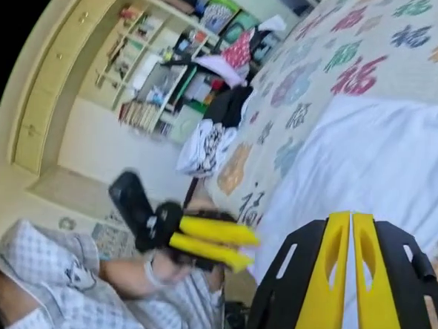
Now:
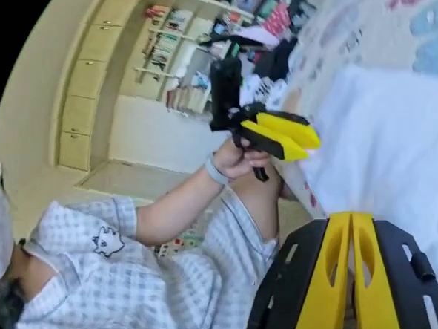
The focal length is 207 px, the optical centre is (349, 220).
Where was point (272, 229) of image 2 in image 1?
[217, 279]
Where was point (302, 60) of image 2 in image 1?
[254, 113]
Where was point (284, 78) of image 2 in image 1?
[236, 126]
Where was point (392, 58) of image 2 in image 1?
[326, 154]
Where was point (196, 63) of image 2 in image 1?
[154, 77]
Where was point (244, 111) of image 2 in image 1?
moved
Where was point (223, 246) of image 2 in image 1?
[177, 296]
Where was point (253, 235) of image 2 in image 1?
[204, 285]
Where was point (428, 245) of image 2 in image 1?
hidden
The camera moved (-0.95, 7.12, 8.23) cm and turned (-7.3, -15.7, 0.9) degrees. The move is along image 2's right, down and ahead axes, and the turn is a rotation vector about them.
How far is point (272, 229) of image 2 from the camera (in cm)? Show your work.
Match in image 1: (217, 279)
Lens distortion: too large to triangulate
Depth ≈ 49.9 cm
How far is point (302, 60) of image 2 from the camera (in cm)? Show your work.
Match in image 1: (254, 113)
Lens distortion: too large to triangulate
Depth ≈ 52.4 cm
